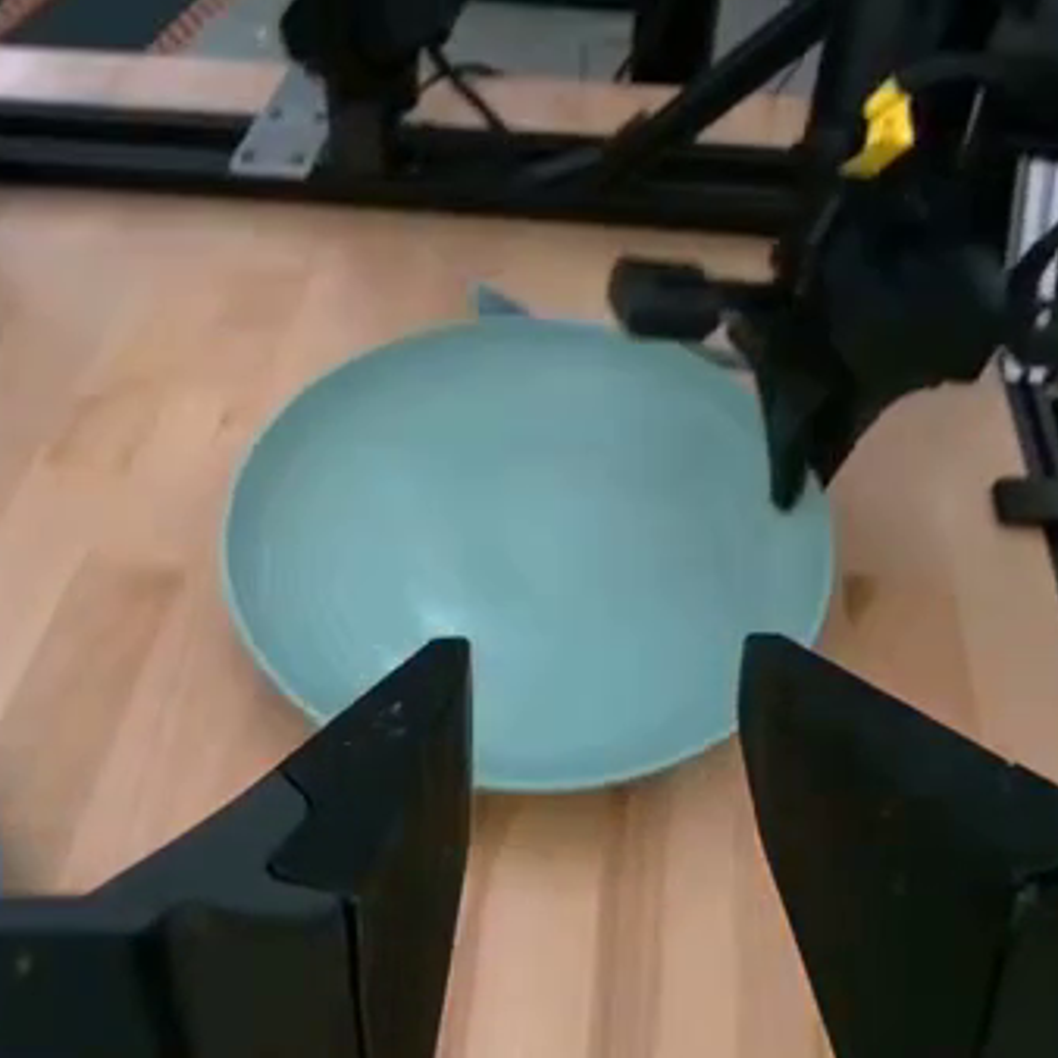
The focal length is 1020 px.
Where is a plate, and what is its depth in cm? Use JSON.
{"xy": [499, 493], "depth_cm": 45.7}
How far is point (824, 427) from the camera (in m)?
0.395
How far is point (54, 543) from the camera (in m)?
0.448
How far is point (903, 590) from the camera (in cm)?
42.6
